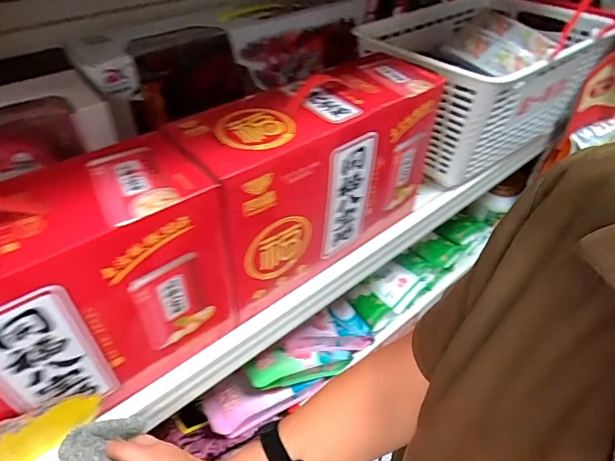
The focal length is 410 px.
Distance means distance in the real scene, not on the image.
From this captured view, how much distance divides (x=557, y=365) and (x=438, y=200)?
545 millimetres

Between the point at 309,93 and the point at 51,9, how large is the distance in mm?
429

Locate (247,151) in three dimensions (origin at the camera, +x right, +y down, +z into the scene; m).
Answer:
(-0.062, -0.081, 0.417)

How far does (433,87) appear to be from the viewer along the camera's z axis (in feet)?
1.737

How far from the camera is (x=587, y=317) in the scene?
205mm

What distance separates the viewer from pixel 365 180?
21.19 inches

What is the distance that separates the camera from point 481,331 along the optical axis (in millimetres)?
255

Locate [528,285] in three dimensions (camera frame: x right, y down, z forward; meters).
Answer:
(0.124, 0.031, 0.235)

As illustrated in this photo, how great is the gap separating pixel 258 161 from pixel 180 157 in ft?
0.255

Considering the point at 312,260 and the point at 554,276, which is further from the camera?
the point at 312,260

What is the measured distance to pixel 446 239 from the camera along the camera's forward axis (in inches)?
40.16

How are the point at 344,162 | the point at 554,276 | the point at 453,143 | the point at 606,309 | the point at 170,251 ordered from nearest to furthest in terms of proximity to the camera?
1. the point at 606,309
2. the point at 554,276
3. the point at 170,251
4. the point at 344,162
5. the point at 453,143

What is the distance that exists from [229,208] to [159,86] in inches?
11.39

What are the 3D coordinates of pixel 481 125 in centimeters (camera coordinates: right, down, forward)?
(26.5, -16.0, 63.0)

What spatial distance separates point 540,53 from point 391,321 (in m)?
0.589

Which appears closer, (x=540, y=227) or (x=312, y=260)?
(x=540, y=227)

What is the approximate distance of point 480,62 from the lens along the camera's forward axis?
26.70 inches

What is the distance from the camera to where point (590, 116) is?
0.850 metres

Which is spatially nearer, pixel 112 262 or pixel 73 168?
pixel 112 262

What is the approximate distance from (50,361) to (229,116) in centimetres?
29.9

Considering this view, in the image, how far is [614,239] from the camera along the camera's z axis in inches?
7.95

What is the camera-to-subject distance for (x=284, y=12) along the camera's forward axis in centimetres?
63.8

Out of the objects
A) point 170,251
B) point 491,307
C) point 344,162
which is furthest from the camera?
point 344,162
